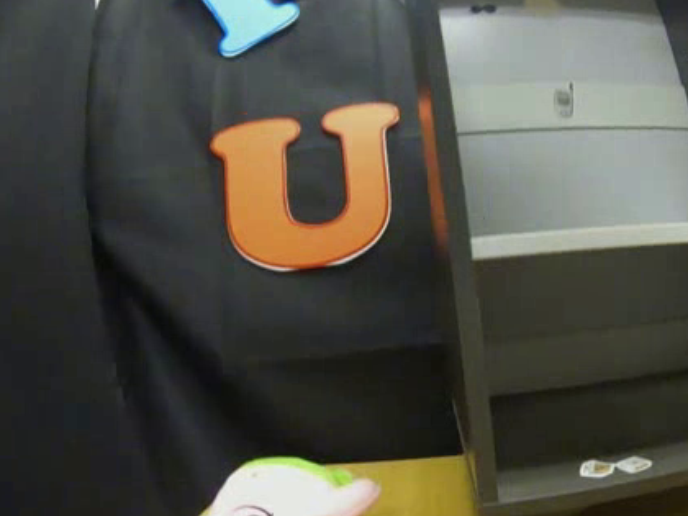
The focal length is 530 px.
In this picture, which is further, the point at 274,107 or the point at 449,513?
the point at 274,107

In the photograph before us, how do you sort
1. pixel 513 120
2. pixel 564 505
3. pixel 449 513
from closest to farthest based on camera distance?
pixel 564 505, pixel 449 513, pixel 513 120

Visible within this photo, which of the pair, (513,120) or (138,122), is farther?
(138,122)

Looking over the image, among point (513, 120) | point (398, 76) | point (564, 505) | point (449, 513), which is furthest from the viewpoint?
point (398, 76)

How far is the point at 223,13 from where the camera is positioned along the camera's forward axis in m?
0.864

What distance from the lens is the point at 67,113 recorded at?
782 mm

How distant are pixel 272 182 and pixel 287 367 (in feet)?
1.030

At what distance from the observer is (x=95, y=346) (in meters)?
0.769

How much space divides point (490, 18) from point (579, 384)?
53.5 centimetres

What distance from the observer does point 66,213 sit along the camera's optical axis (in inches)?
30.04

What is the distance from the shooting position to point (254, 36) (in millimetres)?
849

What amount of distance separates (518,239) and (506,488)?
197 mm

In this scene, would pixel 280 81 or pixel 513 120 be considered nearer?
pixel 513 120

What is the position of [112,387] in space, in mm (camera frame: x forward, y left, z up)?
(774, 387, -217)

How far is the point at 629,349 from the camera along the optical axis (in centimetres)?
52.0

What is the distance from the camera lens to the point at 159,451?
79.8 cm

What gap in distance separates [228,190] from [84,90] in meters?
0.379

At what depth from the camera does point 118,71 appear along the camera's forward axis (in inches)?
33.70

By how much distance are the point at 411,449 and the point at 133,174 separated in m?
0.676

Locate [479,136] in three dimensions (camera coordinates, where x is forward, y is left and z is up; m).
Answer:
(0.599, -0.154, 0.169)

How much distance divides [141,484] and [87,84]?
0.794 meters

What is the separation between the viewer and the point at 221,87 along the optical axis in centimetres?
83.5

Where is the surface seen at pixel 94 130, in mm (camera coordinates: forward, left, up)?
(839, 451, 271)
